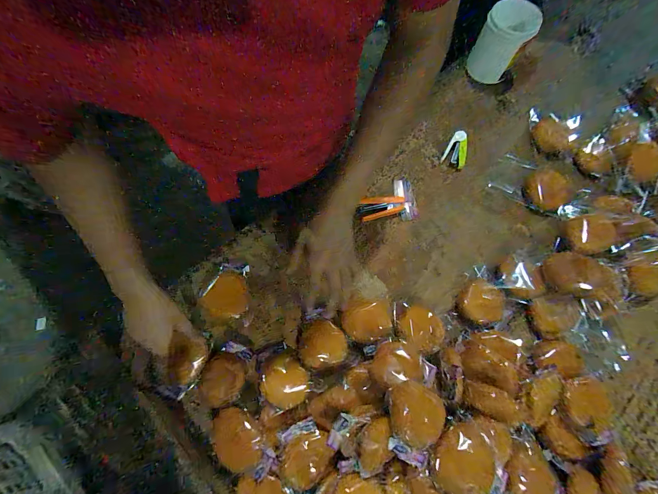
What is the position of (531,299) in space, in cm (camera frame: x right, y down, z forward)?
(37.1, 9.7, 53.9)

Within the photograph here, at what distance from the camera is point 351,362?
50.3 cm

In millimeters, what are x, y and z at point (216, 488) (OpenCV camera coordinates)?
(-168, 361, 439)

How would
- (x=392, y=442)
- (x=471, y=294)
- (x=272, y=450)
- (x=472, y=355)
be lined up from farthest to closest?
1. (x=471, y=294)
2. (x=472, y=355)
3. (x=272, y=450)
4. (x=392, y=442)

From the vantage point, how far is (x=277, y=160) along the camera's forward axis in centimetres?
51.6

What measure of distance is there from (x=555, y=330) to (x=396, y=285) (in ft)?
0.922

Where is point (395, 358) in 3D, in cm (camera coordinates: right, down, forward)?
(11.2, 18.8, 49.6)

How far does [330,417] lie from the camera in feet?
1.497

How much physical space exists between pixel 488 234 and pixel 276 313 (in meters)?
0.445

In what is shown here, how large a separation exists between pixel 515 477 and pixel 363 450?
0.223 m

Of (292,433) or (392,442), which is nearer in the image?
(392,442)

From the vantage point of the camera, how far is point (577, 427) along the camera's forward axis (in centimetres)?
47.8

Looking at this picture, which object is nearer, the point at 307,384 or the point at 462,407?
the point at 462,407

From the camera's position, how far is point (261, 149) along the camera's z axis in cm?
50.8

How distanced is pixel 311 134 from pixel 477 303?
1.411 feet

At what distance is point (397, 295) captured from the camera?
0.559 meters

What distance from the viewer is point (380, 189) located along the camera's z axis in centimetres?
62.9

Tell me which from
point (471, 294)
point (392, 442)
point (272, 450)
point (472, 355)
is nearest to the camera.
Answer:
point (392, 442)

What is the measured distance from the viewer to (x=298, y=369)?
502 mm

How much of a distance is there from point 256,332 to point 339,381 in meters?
0.170

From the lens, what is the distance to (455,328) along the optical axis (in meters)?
0.525

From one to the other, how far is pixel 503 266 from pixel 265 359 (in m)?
0.479
